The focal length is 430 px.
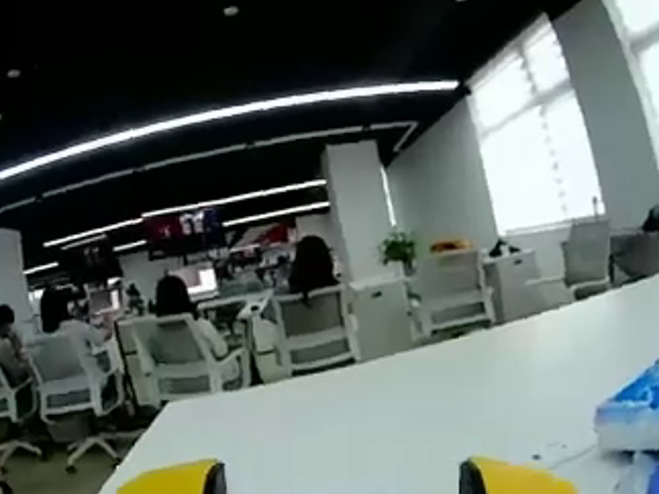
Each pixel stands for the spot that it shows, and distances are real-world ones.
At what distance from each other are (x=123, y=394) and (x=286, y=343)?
4.822 feet

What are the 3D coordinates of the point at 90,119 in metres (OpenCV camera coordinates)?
(-2.596, -1.388, 4.001)

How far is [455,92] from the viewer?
534.9 cm

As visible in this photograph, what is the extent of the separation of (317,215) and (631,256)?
445.3cm

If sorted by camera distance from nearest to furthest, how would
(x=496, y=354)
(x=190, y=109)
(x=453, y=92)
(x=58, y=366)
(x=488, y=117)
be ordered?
(x=496, y=354) < (x=58, y=366) < (x=190, y=109) < (x=488, y=117) < (x=453, y=92)

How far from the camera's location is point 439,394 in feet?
2.12

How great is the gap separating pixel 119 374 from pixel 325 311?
179.1cm

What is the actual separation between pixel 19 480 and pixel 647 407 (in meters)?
3.76

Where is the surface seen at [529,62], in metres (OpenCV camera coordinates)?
(2.056, -1.960, 3.854)

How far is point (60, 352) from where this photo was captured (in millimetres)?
2739

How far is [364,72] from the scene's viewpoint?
458.4 centimetres

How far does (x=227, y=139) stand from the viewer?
5.50 metres

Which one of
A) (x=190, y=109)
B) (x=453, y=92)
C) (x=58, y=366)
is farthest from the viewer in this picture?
(x=453, y=92)

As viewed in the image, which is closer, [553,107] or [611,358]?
[611,358]

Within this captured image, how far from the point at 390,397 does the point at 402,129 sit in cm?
609.1

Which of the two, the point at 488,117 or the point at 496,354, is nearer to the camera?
the point at 496,354

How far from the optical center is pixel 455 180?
5.88m

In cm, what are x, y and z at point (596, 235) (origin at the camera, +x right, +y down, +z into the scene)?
(177.0, -8.9, 246.3)

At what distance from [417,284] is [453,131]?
340.2 centimetres

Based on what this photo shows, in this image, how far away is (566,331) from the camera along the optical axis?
0.81 m

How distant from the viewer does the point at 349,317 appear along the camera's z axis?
285.2cm

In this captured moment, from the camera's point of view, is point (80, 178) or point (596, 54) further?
point (80, 178)

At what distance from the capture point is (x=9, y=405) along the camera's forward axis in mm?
2513
